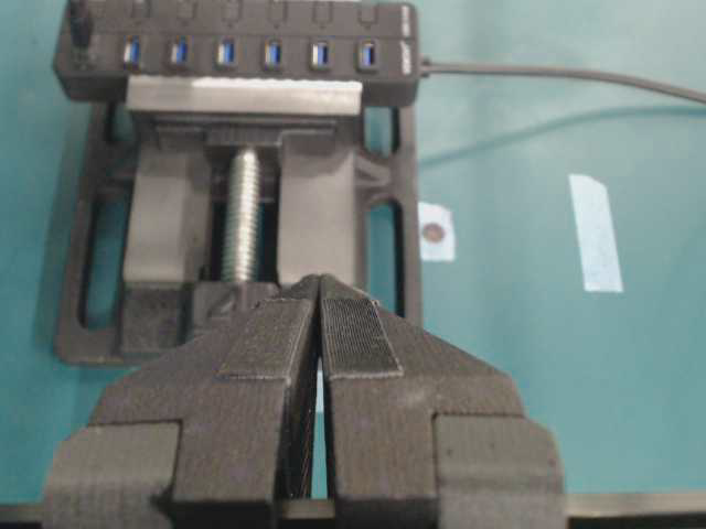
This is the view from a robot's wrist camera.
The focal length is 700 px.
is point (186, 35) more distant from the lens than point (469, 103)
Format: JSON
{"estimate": false}
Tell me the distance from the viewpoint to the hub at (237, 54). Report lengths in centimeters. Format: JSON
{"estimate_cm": 30.2}
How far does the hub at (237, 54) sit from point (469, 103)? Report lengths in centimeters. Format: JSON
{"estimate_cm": 12.9}
